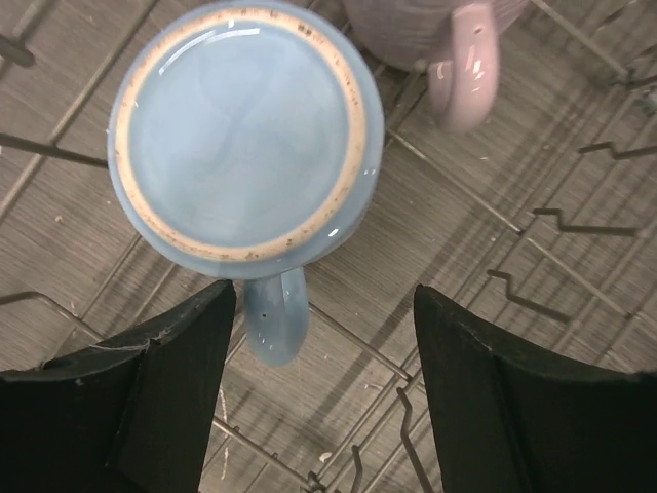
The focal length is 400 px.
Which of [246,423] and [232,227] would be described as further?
[246,423]

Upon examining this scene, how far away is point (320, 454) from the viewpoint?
0.275 m

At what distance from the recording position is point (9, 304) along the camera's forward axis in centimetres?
26.3

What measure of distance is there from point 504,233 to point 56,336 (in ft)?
1.005

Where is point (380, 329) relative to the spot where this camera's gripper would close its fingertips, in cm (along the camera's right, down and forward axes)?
(3.7, 3.7, 12.1)

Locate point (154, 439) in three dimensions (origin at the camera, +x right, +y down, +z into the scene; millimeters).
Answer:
(-37, 40, 84)

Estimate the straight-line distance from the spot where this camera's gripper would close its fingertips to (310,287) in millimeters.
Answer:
119

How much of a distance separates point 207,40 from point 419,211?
0.173 m

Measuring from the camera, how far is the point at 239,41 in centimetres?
13.1

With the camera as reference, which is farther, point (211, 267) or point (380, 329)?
point (380, 329)

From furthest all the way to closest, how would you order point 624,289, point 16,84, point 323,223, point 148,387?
point 624,289, point 16,84, point 323,223, point 148,387

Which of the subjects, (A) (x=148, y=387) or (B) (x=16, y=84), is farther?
(B) (x=16, y=84)

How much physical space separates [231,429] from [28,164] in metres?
0.218

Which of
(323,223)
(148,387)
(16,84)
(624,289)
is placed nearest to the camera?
(148,387)

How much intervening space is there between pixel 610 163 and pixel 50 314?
38.7 cm

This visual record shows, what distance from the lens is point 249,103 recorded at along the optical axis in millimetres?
133

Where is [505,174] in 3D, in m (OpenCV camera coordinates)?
(0.117, -0.049, 0.265)

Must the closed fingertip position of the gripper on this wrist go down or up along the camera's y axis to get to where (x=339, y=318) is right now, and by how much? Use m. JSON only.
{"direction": "down", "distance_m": 0.030}

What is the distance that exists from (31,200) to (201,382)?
0.223 m

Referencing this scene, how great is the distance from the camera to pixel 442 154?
0.864 feet

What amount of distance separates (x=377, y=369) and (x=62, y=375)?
0.756 feet

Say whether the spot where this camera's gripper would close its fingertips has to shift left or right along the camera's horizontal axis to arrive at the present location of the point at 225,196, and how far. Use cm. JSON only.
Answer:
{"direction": "left", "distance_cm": 3.2}

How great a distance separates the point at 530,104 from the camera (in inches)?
10.34

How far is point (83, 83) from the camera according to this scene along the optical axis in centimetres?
25.4

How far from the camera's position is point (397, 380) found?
10.75 inches

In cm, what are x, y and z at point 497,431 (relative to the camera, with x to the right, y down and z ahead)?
(3.4, 3.7, 7.9)

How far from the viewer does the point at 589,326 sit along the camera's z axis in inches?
10.80
